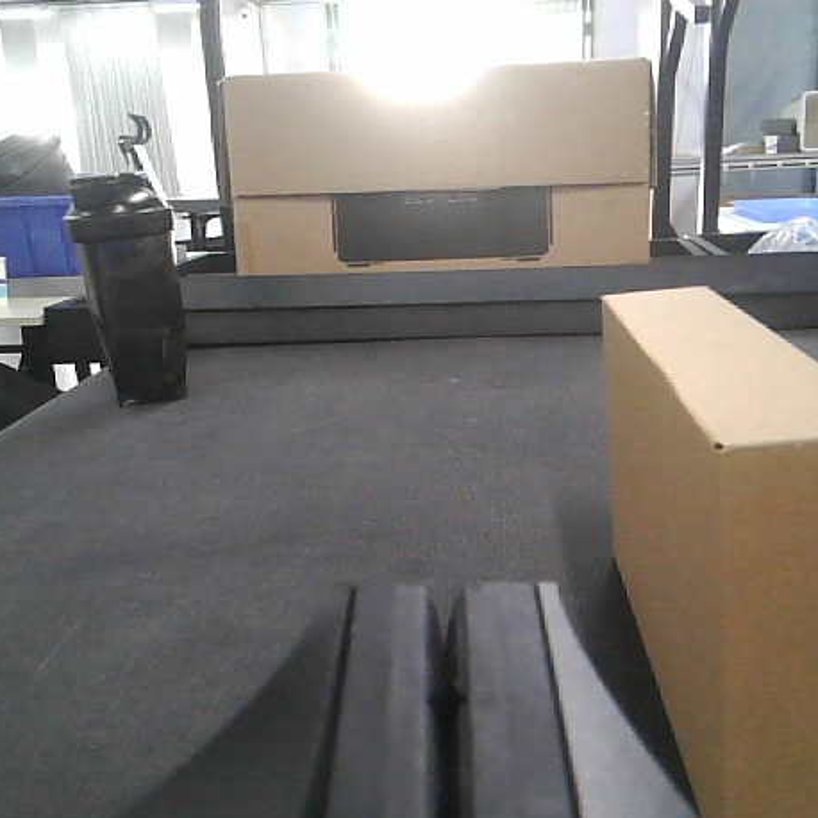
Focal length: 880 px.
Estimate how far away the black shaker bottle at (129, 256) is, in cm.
77.1
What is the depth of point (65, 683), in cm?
39.9
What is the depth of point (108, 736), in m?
0.362
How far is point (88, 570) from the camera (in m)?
0.502
